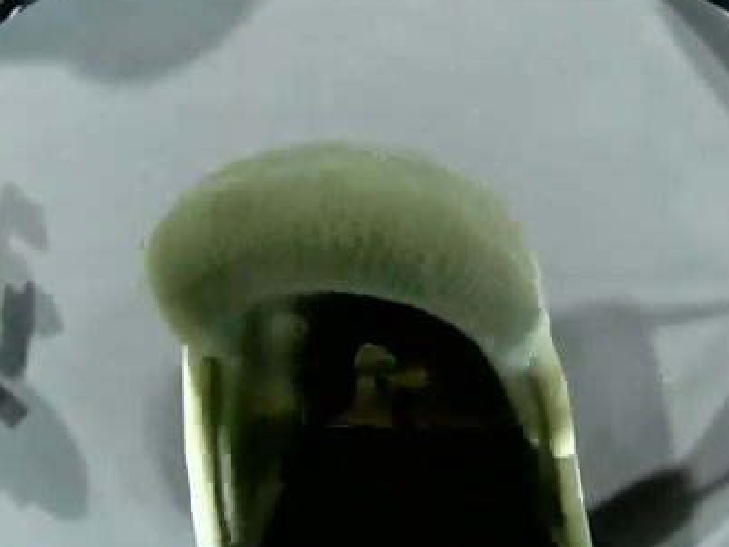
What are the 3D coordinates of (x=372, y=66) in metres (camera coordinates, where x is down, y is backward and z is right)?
(-0.097, -0.164, 0.001)

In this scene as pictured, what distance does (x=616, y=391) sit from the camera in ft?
0.458

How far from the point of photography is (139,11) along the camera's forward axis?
0.577ft

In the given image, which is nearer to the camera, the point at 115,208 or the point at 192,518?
the point at 192,518

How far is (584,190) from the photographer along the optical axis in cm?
15.3

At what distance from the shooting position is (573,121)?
158 millimetres

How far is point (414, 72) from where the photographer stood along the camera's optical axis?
16.3cm

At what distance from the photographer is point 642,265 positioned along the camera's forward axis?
14.7cm

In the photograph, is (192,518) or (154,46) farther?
(154,46)

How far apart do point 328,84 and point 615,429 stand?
0.206m

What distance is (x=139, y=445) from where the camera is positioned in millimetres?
141

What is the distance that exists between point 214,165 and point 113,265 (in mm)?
67

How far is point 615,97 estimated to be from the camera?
0.526 feet

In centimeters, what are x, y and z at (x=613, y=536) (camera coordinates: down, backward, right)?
(13.5, -12.8, 11.5)

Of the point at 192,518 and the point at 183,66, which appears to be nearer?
the point at 192,518

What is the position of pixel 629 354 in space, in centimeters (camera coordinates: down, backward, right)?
(3.9, -14.2, 11.7)

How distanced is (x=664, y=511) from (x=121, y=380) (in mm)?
274

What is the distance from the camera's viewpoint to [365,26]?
0.168 meters

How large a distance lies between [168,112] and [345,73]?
0.297 feet

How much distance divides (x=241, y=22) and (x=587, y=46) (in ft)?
0.644

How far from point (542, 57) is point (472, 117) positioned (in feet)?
0.201
